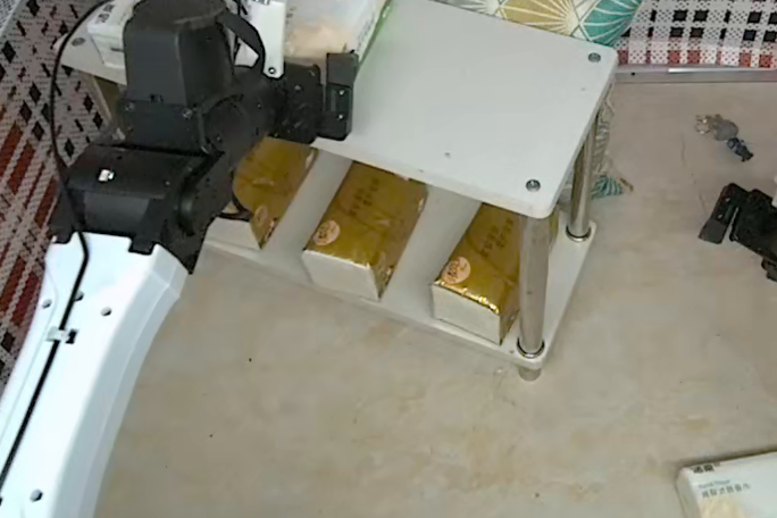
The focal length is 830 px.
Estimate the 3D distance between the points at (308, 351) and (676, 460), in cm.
42.7
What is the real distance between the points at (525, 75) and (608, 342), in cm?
37.0
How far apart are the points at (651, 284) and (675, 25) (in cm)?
43.3
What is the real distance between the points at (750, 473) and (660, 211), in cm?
37.0
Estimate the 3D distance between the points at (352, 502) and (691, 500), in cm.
34.2
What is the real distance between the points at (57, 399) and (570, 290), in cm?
60.6
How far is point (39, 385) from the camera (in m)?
0.425
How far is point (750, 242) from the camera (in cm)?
87.6
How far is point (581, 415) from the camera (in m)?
0.913
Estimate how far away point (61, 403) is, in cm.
42.2
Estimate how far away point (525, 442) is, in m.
0.891
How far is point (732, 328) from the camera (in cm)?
98.7
